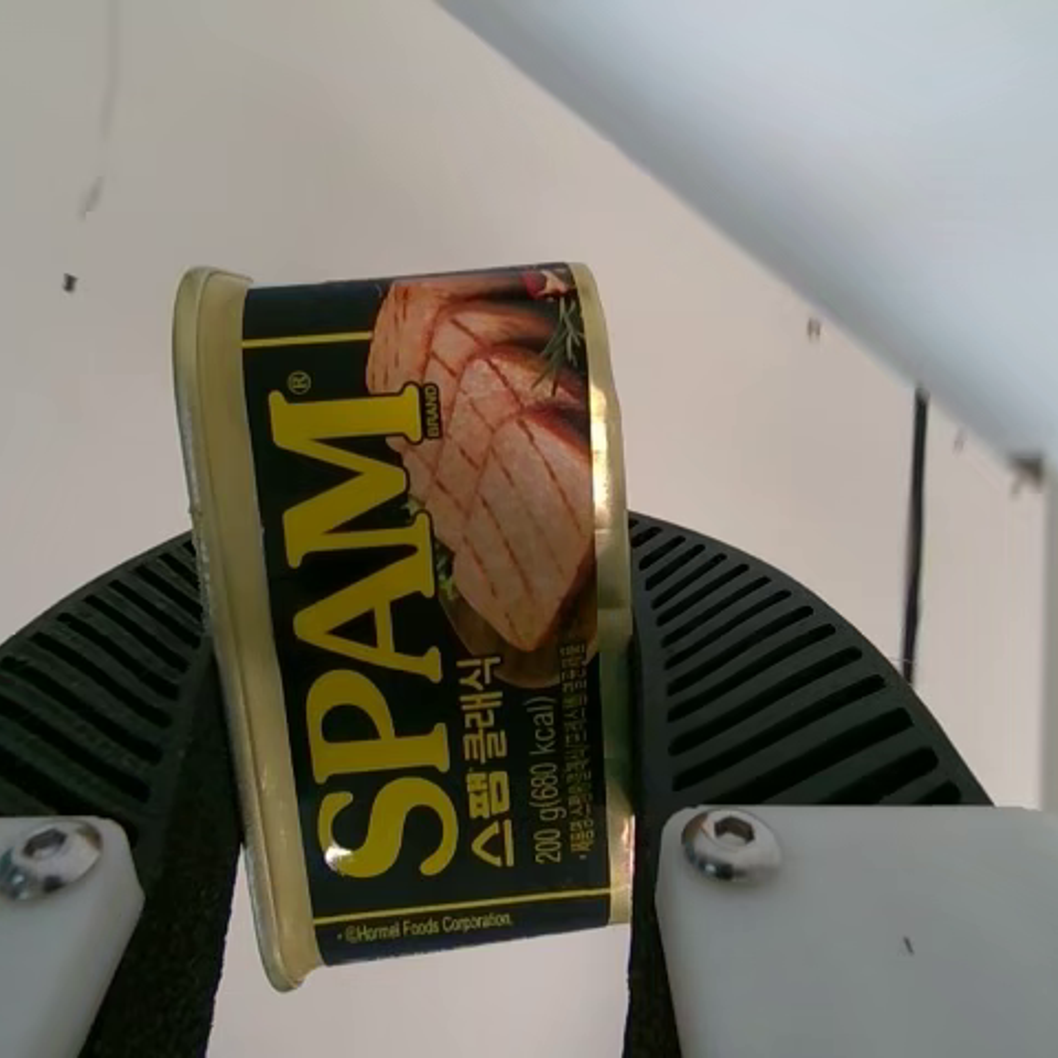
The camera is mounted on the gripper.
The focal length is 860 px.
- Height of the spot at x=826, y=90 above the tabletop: 3.5 in
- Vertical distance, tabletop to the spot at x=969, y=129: 5.4 in
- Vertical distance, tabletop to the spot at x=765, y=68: 2.8 in
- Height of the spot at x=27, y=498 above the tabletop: 0.0 in
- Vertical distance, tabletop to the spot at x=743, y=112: 1.6 in
